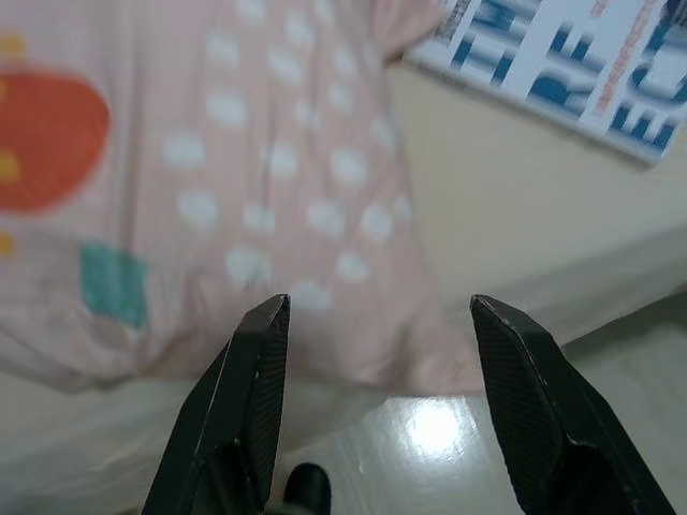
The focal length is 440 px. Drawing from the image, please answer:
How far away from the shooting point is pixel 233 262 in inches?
6.14

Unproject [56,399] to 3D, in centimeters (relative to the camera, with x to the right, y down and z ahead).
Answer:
(-17.1, 8.9, 25.1)

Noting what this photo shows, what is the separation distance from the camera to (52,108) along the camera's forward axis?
0.497 feet

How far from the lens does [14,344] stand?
0.535 feet

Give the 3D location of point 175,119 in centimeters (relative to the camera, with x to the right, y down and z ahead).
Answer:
(-6.2, -4.8, 15.7)

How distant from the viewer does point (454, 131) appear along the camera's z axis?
12.19 inches

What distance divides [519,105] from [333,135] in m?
0.19

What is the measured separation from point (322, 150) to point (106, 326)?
0.11m

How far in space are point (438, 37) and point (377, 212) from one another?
20.1 cm

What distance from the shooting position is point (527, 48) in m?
0.31

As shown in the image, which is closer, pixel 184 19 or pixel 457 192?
pixel 184 19

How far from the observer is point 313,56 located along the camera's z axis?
18.2 cm

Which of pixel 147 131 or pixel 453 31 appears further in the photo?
pixel 453 31

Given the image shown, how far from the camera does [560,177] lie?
29.6 cm

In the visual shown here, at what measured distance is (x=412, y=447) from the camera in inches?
24.66

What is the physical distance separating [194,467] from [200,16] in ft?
0.55

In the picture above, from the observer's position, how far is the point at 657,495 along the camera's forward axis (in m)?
0.06

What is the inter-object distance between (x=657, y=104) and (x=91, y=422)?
425mm

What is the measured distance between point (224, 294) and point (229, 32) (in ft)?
0.34

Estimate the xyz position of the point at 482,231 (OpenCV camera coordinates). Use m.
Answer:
(0.094, -0.013, 0.288)

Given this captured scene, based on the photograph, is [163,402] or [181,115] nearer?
[181,115]
